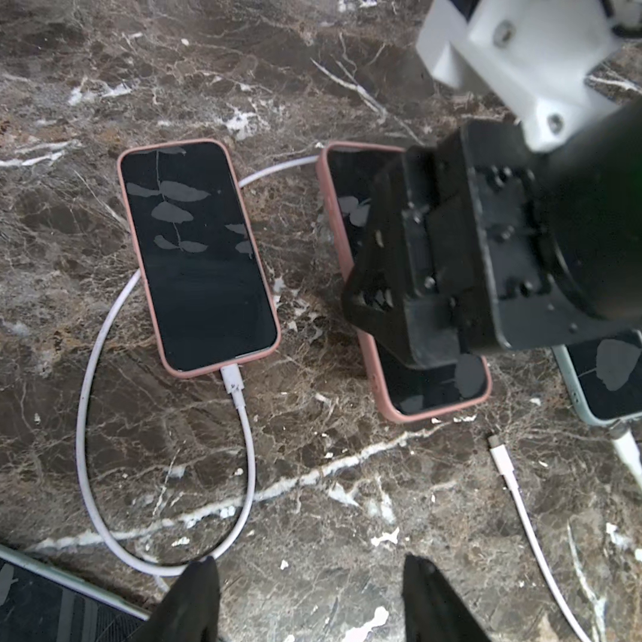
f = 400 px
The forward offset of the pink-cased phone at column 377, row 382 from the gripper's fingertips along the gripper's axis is 0.14 metres.
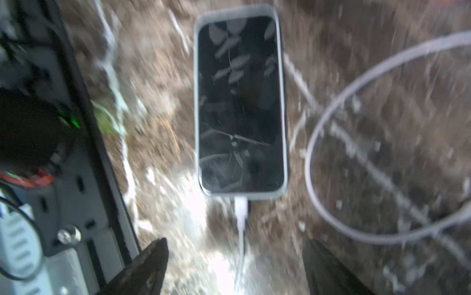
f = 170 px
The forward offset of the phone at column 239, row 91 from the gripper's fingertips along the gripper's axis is 0.09 metres.
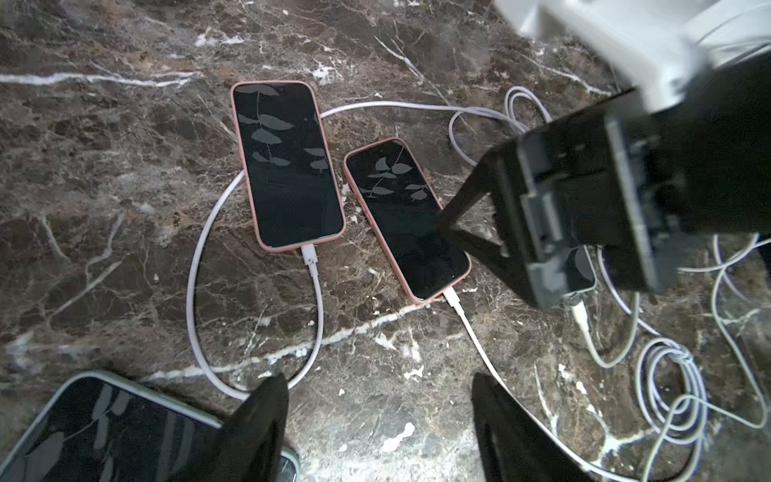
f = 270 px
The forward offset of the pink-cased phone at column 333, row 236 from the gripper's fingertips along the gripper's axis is 0.15 metres.
